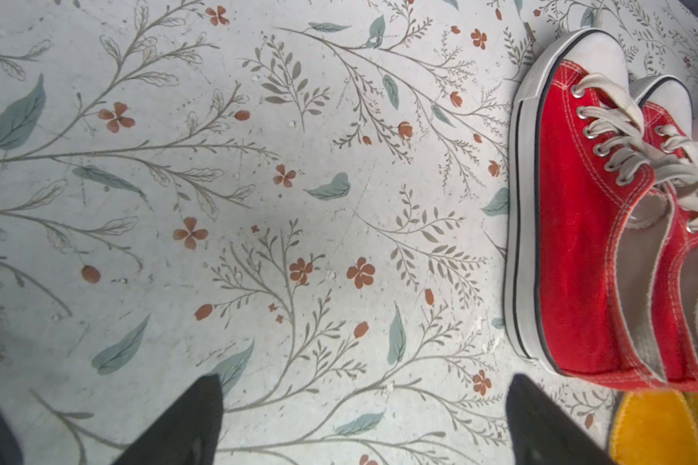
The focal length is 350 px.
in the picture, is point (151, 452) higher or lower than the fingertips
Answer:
lower
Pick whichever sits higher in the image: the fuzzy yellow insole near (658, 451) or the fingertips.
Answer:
the fingertips
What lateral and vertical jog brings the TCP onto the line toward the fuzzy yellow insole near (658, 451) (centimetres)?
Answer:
right by 23.5 cm, down by 20.4 cm
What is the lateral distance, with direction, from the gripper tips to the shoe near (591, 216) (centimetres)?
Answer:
right by 14.1 cm
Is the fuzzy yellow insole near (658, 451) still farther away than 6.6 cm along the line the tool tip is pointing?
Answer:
yes
